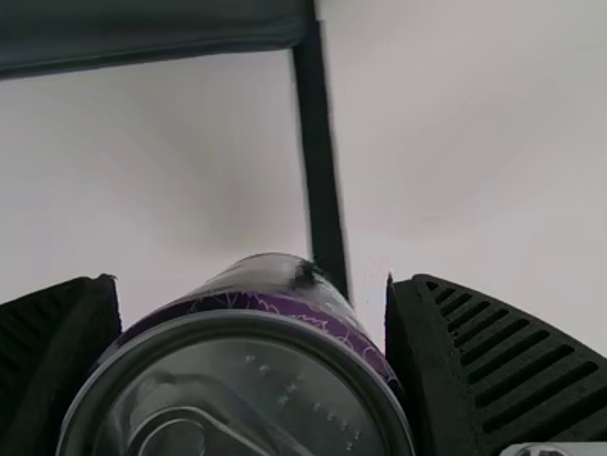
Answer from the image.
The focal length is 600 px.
Operator: distance from camera to the point at (545,169)? Round it. Tell me briefly.
Robot: Maybe 33 centimetres.
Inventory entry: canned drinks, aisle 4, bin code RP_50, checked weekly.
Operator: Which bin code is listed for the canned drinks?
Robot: The canned drinks are listed under bin code RP_50.
Operator: What's the depth of the point at (113,42) in this frame? Round it. Tell me briefly.
Robot: Approximately 32 centimetres.
Operator: What depth would a depth sensor at the camera report for the can at (242,455)? Round it. Answer in a sentence.
Robot: The can at (242,455) sits about 8 centimetres away.
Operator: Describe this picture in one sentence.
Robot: A drink can with a silver top and a purple band sits between two black ribbed gripper fingers, with a pale surface and dark bars beyond it.
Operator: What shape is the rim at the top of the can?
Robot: Round, like a circle
